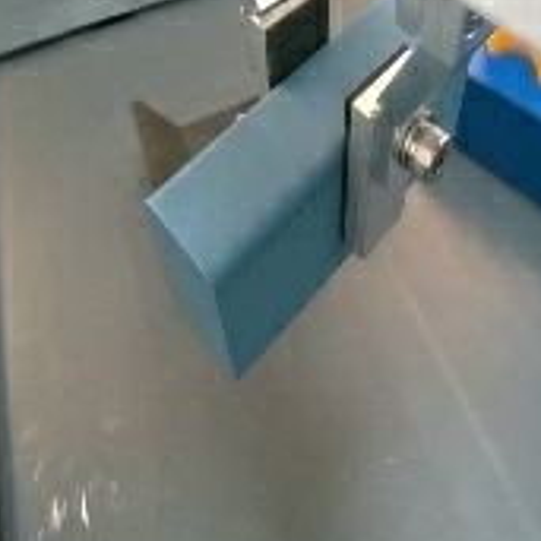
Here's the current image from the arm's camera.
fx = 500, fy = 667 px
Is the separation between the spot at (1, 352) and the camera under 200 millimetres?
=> No
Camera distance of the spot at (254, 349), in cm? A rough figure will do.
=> That's 13 centimetres.
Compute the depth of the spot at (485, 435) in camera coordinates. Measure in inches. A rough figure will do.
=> The depth is 10 inches.
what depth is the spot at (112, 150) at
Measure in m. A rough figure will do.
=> About 0.40 metres from the camera.
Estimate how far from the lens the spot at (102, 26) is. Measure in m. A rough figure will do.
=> The depth is 0.48 metres.
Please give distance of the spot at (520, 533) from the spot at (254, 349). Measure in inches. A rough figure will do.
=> roughly 7 inches
